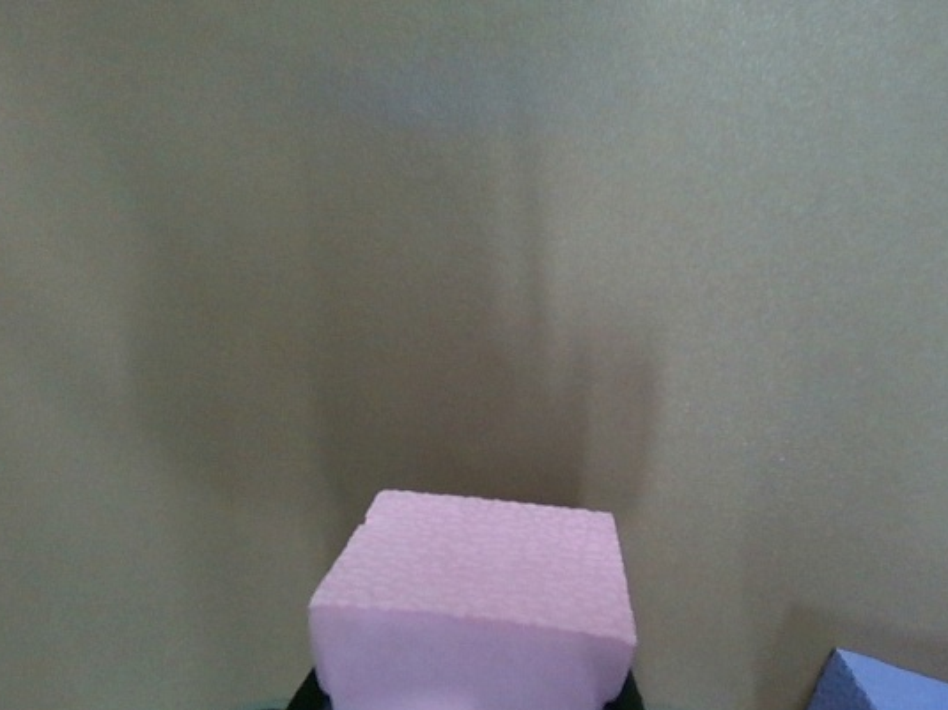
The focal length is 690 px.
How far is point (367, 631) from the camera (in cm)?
12.5
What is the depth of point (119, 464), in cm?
20.5
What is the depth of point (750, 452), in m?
0.188
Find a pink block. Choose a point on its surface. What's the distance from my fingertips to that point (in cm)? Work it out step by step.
Where the fingertips would meet: at (478, 692), depth ≈ 16.4 cm
Pink block: at (474, 638), depth ≈ 12.5 cm
Forward = object depth - fingertip depth = 12.5 - 16.4 = -3.9 cm
Right of the fingertips ≈ 0.2 cm
Down from the fingertips ≈ -2.5 cm
Total distance = √(forward² + right² + down²) = √((-3.9)² + 0.2² + (-2.5)²) = 4.6 cm
